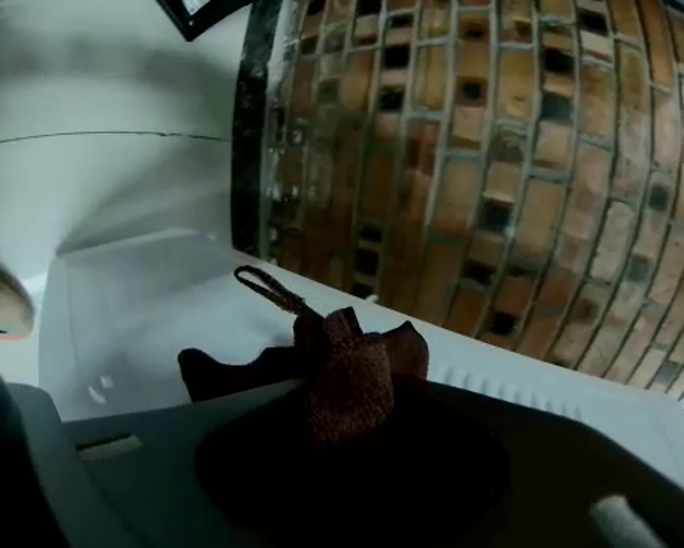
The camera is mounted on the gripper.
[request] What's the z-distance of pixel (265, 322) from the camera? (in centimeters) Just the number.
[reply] 19.2
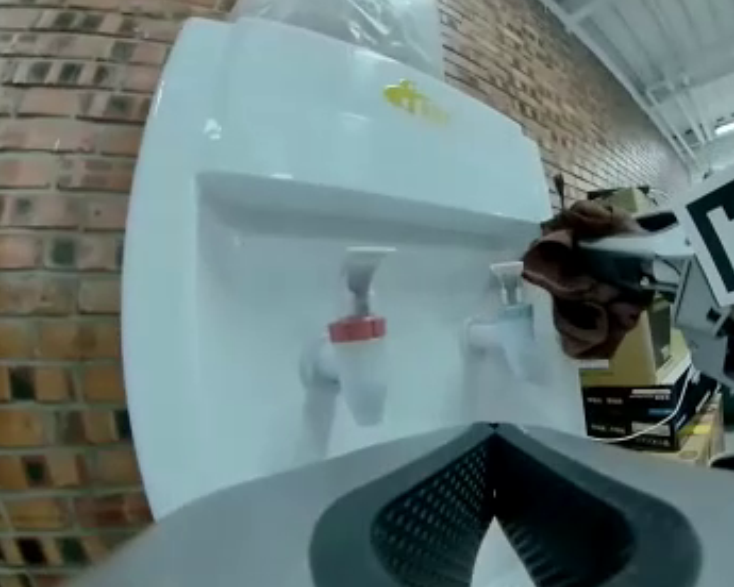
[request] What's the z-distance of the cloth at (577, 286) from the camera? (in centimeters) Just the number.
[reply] 20.4
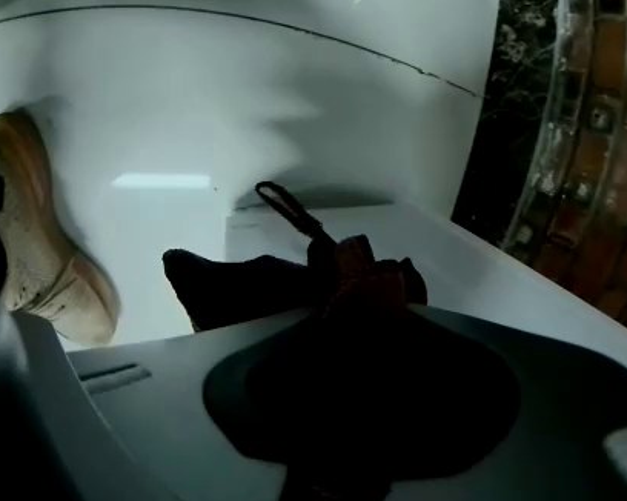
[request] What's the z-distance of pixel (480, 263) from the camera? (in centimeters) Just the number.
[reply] 19.3
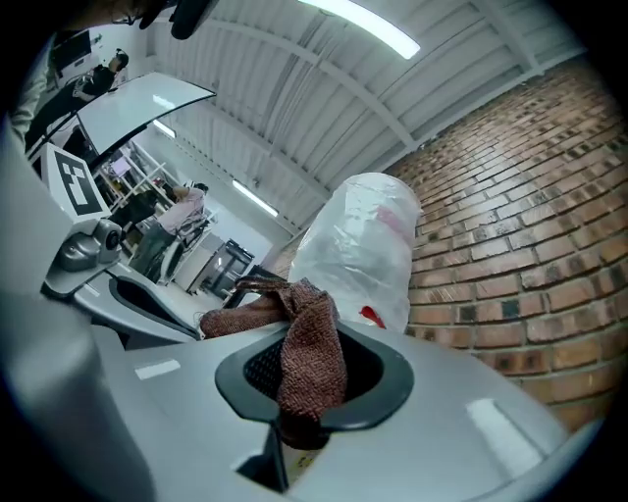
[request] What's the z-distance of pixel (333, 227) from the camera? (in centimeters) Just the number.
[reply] 28.4
